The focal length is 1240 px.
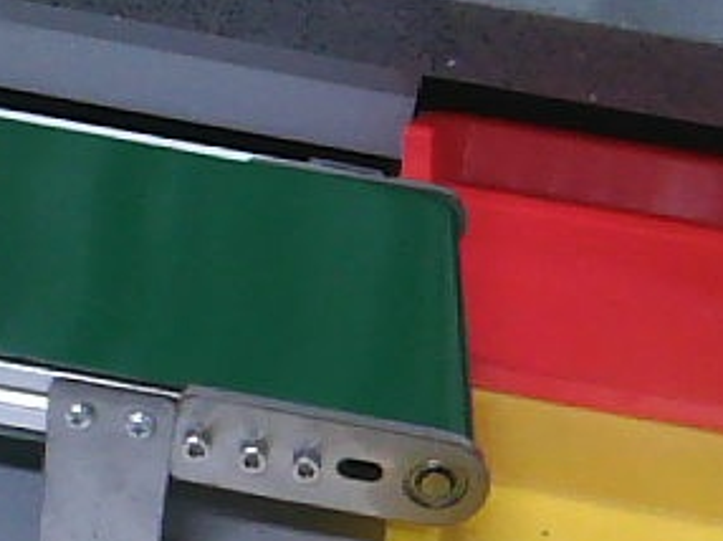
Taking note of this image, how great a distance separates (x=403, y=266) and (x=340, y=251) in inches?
0.81

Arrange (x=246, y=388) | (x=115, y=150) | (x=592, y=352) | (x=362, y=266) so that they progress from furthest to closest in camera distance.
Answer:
(x=592, y=352) > (x=115, y=150) > (x=362, y=266) > (x=246, y=388)

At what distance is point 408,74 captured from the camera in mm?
609

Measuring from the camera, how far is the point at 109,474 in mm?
321

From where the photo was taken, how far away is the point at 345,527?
38.6cm

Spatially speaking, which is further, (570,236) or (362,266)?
(570,236)

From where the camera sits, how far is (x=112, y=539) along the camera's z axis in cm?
33.3

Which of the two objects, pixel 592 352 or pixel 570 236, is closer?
pixel 592 352

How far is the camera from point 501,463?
1.370ft

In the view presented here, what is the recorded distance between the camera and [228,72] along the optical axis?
24.25 inches

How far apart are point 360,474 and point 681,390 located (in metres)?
0.210

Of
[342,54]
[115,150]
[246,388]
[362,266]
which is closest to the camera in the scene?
[246,388]

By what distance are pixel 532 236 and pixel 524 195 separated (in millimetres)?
42

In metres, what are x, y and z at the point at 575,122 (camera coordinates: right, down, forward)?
(0.103, -0.071, 0.627)

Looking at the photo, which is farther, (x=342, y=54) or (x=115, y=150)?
(x=342, y=54)

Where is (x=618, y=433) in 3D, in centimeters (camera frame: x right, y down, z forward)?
(8.3, 5.4, 41.4)

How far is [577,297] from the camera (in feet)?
1.803

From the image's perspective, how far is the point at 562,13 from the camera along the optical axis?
0.594m

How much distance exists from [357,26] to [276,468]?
12.74 inches

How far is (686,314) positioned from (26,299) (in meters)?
0.316

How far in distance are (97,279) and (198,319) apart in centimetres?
3.4

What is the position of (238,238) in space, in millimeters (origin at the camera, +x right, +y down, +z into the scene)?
(-39, -10, 394)

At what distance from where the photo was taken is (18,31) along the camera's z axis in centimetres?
60.9
